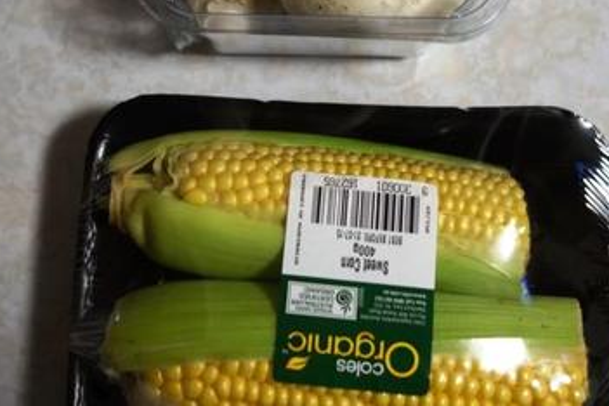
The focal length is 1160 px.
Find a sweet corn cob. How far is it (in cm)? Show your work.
Position in the image: (248, 203)
Edges: (113, 186), (526, 221)
Size in the image = sqrt((526 - 113)^2 + (221 - 186)^2) = 414 px
Physical size: about 16.1 cm
Distance = focal length * physical size / size in the image = 1160 * 16.1 / 414 = 45.1 cm
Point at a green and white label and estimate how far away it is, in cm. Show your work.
Position in the image: (358, 283)
Edges: (354, 389), (363, 177)
Size in the image = sqrt((363 - 354)^2 + (389 - 177)^2) = 212 px
Physical size: about 8.1 cm
Distance = focal length * physical size / size in the image = 1160 * 8.1 / 212 = 44.3 cm
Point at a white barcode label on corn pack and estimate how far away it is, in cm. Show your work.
Position in the image: (361, 229)
Edges: (287, 221), (436, 240)
Size in the image = sqrt((436 - 287)^2 + (240 - 221)^2) = 150 px
Physical size: about 5.8 cm
Distance = focal length * physical size / size in the image = 1160 * 5.8 / 150 = 44.9 cm
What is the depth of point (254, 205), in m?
0.45
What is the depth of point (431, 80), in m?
0.53
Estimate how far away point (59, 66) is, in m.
0.53
